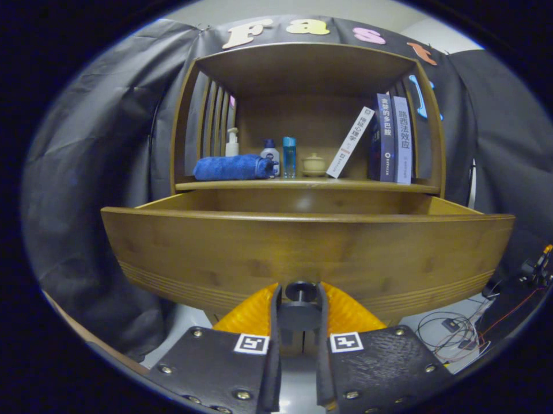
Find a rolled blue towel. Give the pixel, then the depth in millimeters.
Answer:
(234, 168), 385 millimeters

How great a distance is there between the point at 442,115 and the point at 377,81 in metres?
0.485

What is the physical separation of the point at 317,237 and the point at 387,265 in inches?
2.95

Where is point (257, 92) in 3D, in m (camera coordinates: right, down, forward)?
(-0.089, -0.486, 0.579)

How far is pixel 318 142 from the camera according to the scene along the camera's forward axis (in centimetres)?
61.7

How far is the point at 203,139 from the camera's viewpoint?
17.37 inches

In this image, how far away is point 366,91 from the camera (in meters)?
0.483

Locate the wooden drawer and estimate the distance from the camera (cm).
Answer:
[306, 247], 14.7 cm

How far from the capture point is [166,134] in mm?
659

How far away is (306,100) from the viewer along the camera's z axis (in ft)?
1.941

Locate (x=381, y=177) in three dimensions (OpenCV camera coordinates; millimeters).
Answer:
(240, -81, 387)

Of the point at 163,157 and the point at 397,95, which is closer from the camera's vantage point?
the point at 397,95

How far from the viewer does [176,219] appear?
0.164 meters

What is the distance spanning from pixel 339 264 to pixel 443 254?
0.116m

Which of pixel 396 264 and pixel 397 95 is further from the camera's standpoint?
pixel 397 95

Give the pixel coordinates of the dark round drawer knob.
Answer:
(300,291)

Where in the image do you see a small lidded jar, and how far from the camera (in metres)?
(313, 164), 0.530 metres

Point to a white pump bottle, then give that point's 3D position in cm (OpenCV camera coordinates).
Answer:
[231, 142], at (-14.8, -23.5, 56.5)

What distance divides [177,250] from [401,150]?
17.90 inches

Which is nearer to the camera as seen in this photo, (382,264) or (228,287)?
(382,264)

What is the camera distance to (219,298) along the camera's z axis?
17.2 cm

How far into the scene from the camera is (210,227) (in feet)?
0.519
